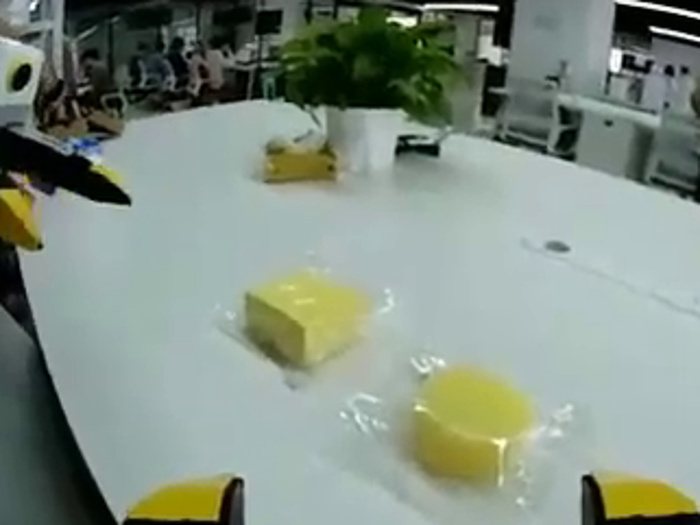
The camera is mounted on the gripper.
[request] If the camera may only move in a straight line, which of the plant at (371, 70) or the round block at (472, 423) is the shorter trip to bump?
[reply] the round block
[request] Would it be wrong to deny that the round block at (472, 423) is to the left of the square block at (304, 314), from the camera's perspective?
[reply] no
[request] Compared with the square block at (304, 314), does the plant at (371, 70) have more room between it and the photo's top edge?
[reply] no
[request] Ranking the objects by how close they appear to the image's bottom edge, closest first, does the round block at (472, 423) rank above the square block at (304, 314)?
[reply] yes
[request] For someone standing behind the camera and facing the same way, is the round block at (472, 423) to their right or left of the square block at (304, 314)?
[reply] right
